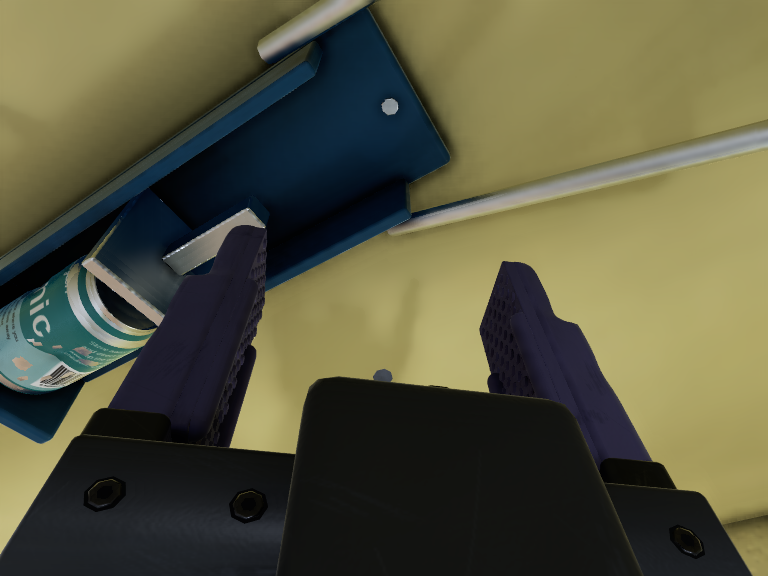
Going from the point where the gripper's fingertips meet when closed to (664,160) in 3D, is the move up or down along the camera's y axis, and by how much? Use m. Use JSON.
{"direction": "up", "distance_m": 0.053}

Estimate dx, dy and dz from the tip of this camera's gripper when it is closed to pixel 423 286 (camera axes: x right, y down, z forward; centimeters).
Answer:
(3.1, 0.1, 22.4)

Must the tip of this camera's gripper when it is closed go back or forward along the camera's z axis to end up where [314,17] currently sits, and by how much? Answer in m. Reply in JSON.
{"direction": "forward", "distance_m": 0.061}

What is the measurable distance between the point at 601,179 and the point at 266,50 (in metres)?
0.170

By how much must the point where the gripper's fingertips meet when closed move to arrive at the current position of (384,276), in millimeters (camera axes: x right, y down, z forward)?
(2, -7, 218)

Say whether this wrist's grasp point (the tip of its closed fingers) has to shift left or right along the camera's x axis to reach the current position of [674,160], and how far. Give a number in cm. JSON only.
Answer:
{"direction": "right", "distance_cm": 12.6}

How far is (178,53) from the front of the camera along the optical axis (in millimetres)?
275

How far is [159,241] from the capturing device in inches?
11.75

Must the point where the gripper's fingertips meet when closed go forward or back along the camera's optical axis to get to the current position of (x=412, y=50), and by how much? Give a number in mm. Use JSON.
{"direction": "forward", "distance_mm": 115}

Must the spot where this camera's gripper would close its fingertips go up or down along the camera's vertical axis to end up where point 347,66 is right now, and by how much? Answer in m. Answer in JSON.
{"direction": "up", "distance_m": 0.117}

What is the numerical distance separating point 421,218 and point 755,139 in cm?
15.8

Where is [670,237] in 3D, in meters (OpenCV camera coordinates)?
(0.202, -0.036, 0.352)

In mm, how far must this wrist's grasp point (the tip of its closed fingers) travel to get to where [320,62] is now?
164

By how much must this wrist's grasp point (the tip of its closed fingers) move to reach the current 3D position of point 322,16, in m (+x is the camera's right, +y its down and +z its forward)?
(-0.026, -0.116, 0.059)

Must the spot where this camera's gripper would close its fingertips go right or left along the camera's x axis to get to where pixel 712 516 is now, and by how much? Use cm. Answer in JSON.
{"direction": "right", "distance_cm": 5.0}

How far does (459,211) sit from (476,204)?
0.011m

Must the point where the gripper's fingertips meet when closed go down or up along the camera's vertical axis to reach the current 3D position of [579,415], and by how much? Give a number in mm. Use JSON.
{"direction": "down", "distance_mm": 28}

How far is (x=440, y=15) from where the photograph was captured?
0.861ft

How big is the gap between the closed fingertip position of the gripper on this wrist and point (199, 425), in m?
0.082

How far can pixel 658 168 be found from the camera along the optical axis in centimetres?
21.8
